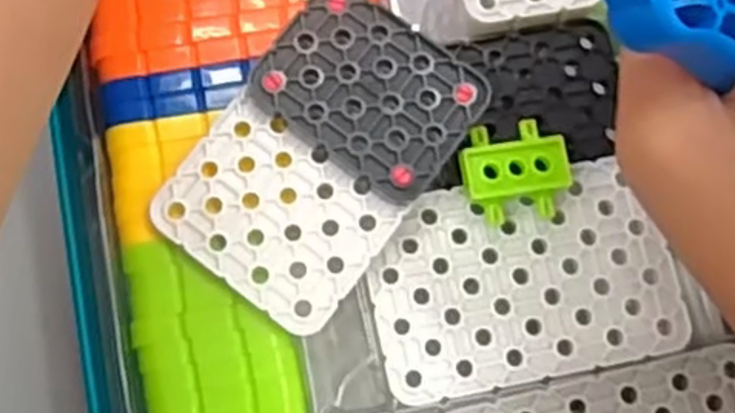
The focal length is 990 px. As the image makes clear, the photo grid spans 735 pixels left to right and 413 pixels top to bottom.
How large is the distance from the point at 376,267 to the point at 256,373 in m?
0.039

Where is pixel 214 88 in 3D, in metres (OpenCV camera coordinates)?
(-0.039, -0.030, 0.249)

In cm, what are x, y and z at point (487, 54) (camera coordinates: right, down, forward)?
(3.1, -4.0, 26.0)

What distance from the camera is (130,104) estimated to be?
0.802 ft

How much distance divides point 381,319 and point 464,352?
0.022m

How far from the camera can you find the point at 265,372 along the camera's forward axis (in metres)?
0.237

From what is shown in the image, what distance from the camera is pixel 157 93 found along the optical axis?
0.246 m

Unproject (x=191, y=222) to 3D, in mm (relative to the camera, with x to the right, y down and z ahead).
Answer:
(-42, 4, 235)

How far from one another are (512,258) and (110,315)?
0.100 metres

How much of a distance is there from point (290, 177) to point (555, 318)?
74 mm

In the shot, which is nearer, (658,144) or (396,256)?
(658,144)

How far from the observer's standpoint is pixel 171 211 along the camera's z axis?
0.770 feet

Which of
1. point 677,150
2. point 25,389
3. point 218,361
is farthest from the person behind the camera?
point 25,389

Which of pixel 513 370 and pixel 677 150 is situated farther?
pixel 513 370

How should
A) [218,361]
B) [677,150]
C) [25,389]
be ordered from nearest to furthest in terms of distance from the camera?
[677,150] < [218,361] < [25,389]

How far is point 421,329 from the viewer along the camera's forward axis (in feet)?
0.808

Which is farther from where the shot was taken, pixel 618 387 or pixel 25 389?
pixel 25 389

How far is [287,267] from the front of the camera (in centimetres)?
23.5

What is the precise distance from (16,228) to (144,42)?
0.220ft

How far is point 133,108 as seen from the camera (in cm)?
24.4

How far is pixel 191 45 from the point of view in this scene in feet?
0.817

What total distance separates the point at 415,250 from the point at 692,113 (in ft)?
0.311

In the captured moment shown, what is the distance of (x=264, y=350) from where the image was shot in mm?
238
